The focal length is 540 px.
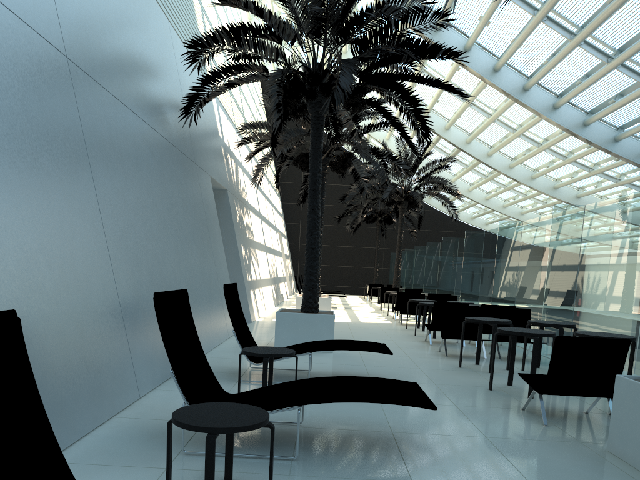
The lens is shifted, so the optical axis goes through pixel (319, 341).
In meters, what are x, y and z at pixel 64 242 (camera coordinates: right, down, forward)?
(-2.07, -0.80, 4.40)

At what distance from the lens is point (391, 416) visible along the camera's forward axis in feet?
17.3

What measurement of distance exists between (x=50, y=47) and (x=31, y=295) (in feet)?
8.10

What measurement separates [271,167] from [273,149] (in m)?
20.1

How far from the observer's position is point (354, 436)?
15.0ft

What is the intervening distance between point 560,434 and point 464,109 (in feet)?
52.5

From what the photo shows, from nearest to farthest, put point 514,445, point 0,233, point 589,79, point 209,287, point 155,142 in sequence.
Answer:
point 0,233
point 514,445
point 155,142
point 209,287
point 589,79

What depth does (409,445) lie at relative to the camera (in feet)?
14.4

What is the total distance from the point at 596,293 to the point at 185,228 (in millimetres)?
6397

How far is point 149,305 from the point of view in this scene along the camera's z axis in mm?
6186

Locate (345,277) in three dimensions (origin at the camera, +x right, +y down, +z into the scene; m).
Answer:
(1.58, -3.98, 34.11)

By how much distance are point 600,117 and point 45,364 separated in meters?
15.0

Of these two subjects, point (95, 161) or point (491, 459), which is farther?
point (95, 161)

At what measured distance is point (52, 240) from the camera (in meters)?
4.21

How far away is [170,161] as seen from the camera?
8.25 meters

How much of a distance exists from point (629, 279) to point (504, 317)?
2.72 m

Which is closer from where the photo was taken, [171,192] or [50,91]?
[50,91]

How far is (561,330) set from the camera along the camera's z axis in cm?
795

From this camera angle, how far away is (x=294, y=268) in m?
34.1

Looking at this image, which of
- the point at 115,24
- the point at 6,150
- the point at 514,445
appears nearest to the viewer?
the point at 6,150

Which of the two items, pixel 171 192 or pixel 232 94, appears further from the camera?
pixel 232 94

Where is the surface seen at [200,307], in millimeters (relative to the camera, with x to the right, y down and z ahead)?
(-1879, -530, 8601)

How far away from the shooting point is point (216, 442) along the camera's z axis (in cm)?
423
